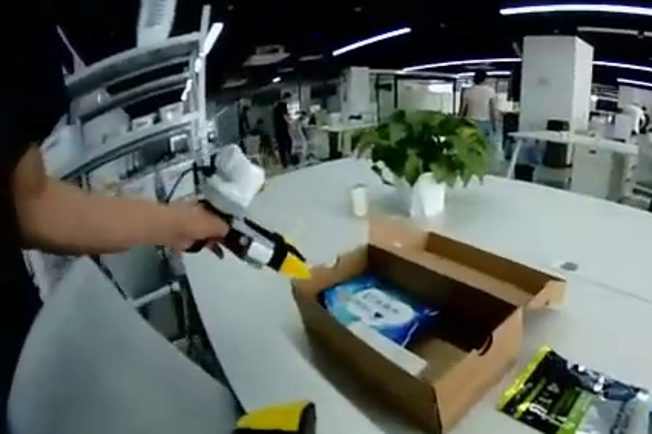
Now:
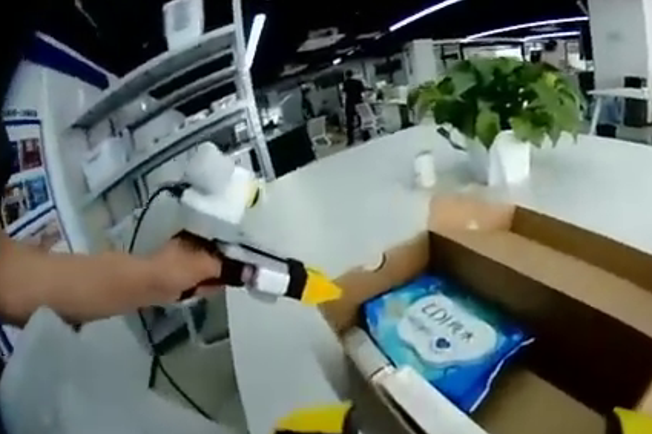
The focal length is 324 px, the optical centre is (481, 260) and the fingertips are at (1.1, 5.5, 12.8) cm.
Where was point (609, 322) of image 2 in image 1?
[485, 295]
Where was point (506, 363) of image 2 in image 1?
[420, 324]
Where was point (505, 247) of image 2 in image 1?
[421, 256]
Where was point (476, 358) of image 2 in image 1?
[400, 323]
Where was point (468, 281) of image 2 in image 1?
[394, 279]
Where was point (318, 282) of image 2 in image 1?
[293, 261]
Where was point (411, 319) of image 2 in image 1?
[356, 302]
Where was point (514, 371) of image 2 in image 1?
[426, 336]
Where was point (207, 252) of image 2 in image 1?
[220, 217]
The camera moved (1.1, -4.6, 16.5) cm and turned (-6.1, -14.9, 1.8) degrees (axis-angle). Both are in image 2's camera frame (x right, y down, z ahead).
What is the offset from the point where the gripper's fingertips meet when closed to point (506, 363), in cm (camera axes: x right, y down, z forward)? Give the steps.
In image 1: (420, 324)
Lens distortion: small
Without the rotation = (420, 324) rotated by (6.1, 14.9, -1.8) degrees = (507, 288)
Parallax in y = 288 - 363 = -75 px
Pixels from centre = 288 - 260 = 28 px
Depth = (focal length × move down - pixels from centre × move ahead) / parallax = (324 × (-4.6) - 28 × 16.5) / (-75) = (-1490.4 - 462) / (-75) = -1952.4 / (-75) = 26.0 cm
Right of the camera ≈ 2.1 cm
Down from the camera ≈ 8.6 cm
Offset = (right, down, depth) - fingertips = (2.1, 8.6, 26.0) - (1.1, 5.5, 12.8) = (1.0, 3.1, 13.2) cm
Would the fingertips close on that exact spot? no
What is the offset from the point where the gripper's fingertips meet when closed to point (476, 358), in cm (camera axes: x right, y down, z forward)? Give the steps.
In image 1: (400, 323)
Lens distortion: small
Without the rotation = (400, 323) rotated by (6.1, 14.9, -1.8) degrees = (488, 287)
Parallax in y = 287 - 358 = -71 px
Pixels from centre = 287 - 260 = 27 px
Depth = (focal length × move down - pixels from centre × move ahead) / parallax = (324 × (-4.6) - 27 × 16.5) / (-71) = (-1490.4 - 445.5) / (-71) = -1935.9 / (-71) = 27.3 cm
Right of the camera ≈ -0.5 cm
Down from the camera ≈ 8.5 cm
Offset = (right, down, depth) - fingertips = (-0.5, 8.5, 27.3) - (1.1, 5.5, 12.8) = (-1.6, 3.0, 14.5) cm
Would the fingertips close on that exact spot? no
